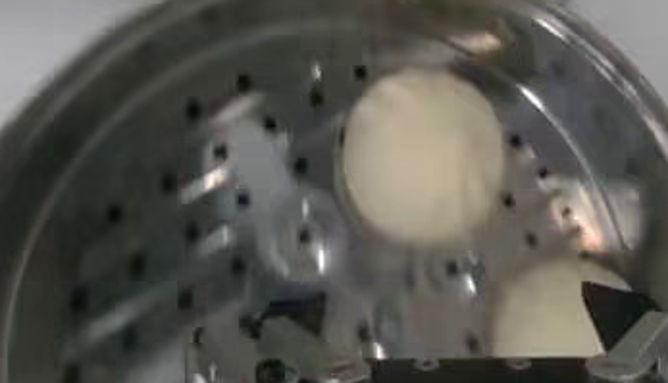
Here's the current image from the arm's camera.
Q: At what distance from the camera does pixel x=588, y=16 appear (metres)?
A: roughly 0.485 m
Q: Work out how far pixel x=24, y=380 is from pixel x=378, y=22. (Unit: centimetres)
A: roughly 19.7 cm
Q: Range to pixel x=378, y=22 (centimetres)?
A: roughly 27.1 cm
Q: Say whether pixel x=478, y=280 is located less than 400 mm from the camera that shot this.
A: yes
